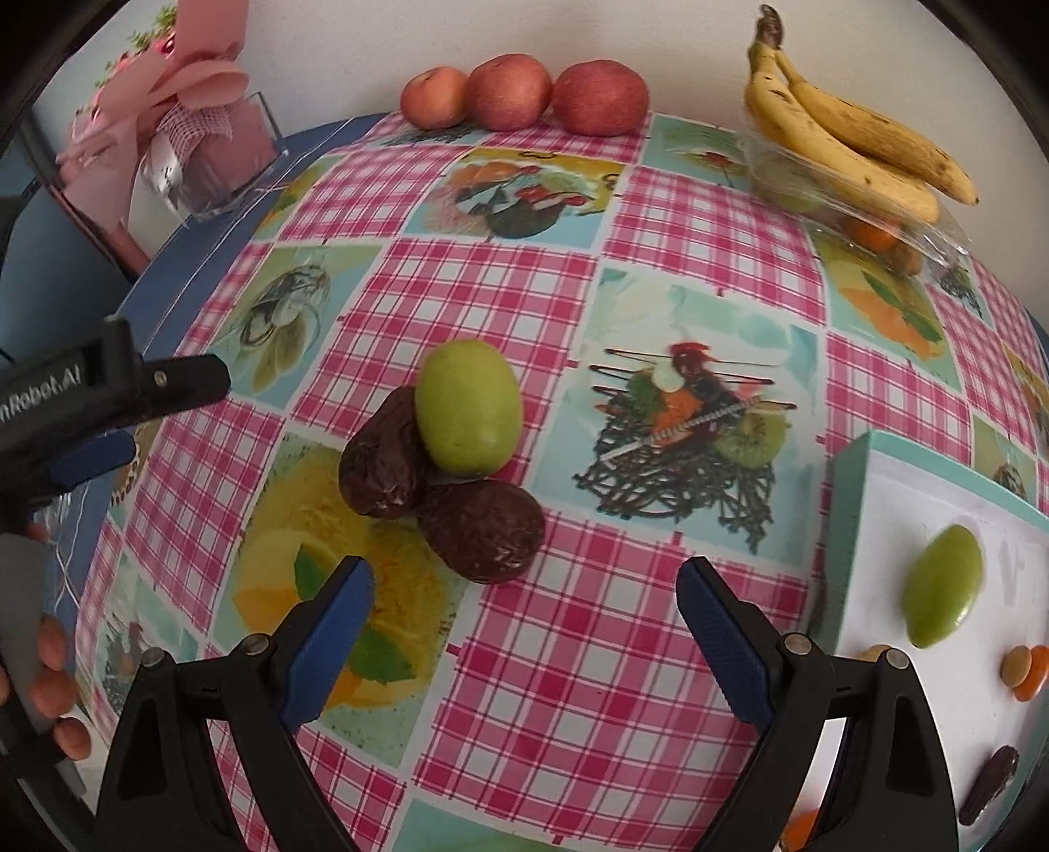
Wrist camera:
> In the robot's view, is the green fruit at (467, 398) narrower than 0.071 metres? Write 1 for yes and 0 for no.
1
> What 3D move in camera directions (left/right, up/down, forward/back) takes the dark brown wrinkled fruit at (486, 527) to the position of the green fruit at (467, 398)? [m] No need to be exact.
0.01 metres left, 0.04 metres up, 0.01 metres forward.
